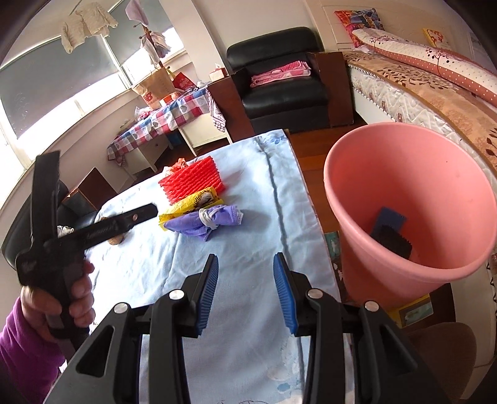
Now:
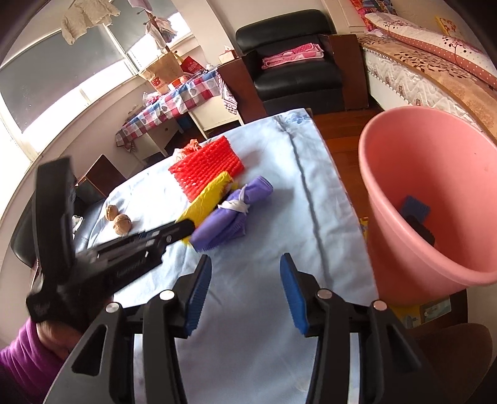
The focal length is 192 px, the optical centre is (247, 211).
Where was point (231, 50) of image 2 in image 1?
[222, 68]
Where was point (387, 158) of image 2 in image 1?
[357, 173]
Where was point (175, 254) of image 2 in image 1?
[162, 261]
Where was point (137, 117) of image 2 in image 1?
[129, 131]
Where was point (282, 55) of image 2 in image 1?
[271, 73]
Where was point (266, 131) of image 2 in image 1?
[247, 152]
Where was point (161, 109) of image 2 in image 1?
[152, 125]
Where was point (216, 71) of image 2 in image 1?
[206, 89]
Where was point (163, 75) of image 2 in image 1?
[155, 90]
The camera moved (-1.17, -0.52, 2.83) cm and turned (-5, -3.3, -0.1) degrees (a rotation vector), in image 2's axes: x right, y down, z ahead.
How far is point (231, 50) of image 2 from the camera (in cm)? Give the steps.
Same point in image 1: (222, 68)
Lens distortion: too large to triangulate
Estimated depth ≈ 87.4 cm
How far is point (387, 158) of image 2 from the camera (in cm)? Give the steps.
Same point in image 1: (357, 173)
Lens distortion: too large to triangulate
Estimated depth ≈ 18.9 cm
